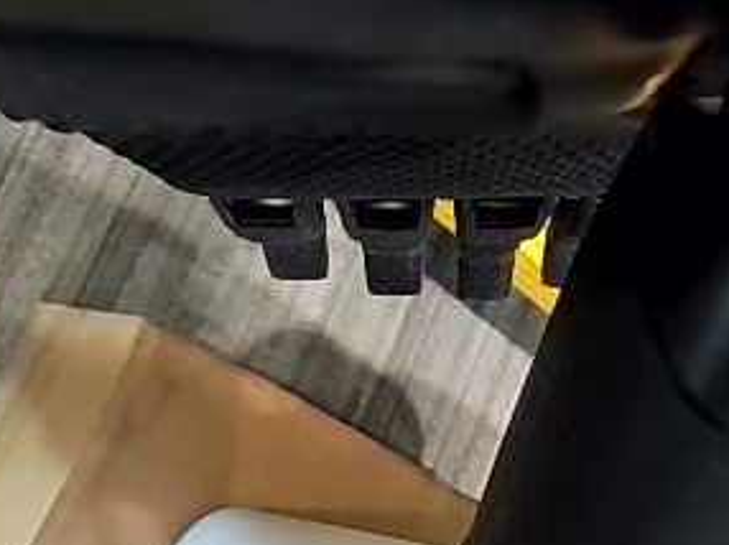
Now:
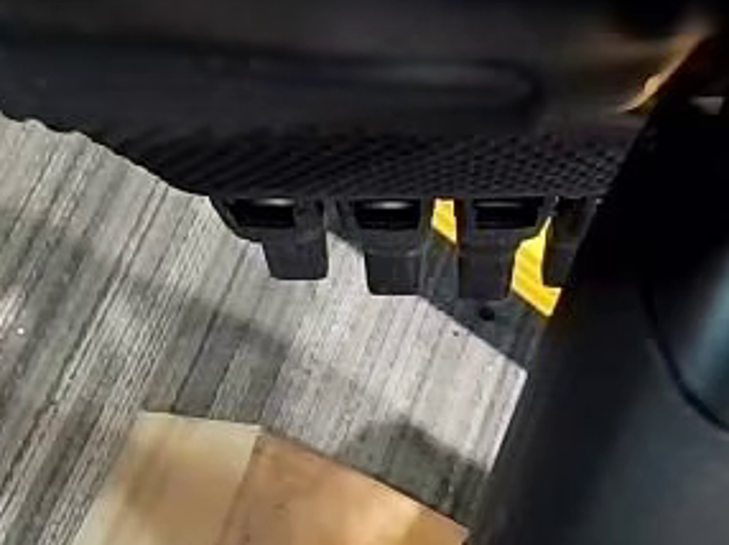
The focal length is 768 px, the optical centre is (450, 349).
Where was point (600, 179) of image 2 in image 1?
on the gripper
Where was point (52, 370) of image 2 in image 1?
out of view
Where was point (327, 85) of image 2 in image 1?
on the gripper
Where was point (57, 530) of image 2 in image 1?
out of view
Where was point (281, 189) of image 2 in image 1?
on the gripper
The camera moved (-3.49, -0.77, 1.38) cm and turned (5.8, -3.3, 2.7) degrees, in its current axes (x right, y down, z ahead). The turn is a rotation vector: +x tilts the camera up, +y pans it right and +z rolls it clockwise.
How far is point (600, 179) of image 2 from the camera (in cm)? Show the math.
In image 1: it moves with the camera, so can't triangulate
Depth by eye ≈ 9.9 cm
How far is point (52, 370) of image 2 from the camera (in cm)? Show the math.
In image 1: out of view, so can't triangulate
Depth by eye ≈ 49.0 cm
